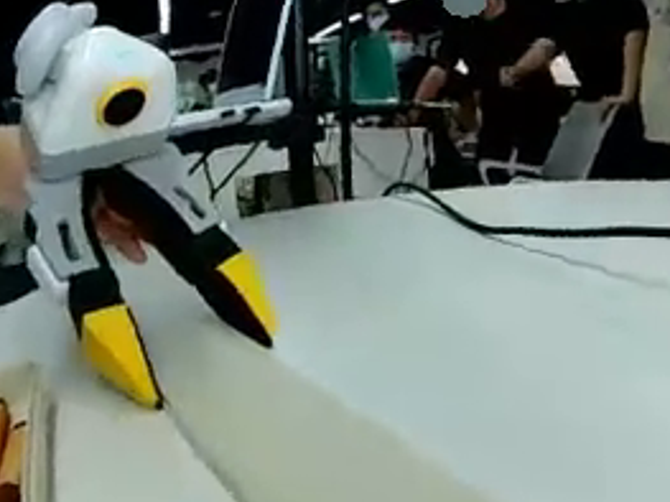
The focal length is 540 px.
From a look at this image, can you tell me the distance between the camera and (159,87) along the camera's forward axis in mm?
248

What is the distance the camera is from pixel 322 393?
217 mm

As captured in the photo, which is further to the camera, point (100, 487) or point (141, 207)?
point (141, 207)

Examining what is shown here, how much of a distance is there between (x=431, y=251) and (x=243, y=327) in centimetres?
19.1

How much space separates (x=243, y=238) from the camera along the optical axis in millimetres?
508

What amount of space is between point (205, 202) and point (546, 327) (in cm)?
19.6

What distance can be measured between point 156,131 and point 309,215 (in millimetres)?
320

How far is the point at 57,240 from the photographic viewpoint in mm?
235

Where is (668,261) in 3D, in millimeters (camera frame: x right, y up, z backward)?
(264, 3, -372)

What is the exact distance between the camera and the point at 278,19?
531 millimetres

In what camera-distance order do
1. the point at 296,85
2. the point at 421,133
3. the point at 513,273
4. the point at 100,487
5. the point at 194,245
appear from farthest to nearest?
the point at 421,133, the point at 296,85, the point at 513,273, the point at 194,245, the point at 100,487

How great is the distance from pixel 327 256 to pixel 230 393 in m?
0.205

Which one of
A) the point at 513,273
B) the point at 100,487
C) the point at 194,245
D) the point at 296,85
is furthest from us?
the point at 296,85

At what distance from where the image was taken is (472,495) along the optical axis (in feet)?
0.484

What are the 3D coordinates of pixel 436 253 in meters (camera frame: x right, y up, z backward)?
(0.078, -0.001, -0.408)

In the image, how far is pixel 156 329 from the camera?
30.5 centimetres

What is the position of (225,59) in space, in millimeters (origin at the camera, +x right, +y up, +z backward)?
(-174, 296, -779)

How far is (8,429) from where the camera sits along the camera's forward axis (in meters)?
0.200

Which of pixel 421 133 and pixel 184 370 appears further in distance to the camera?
pixel 421 133

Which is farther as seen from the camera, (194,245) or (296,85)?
(296,85)

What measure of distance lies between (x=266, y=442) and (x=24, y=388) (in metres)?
0.133

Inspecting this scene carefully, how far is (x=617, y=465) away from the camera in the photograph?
0.496 ft

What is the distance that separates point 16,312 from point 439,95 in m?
2.139
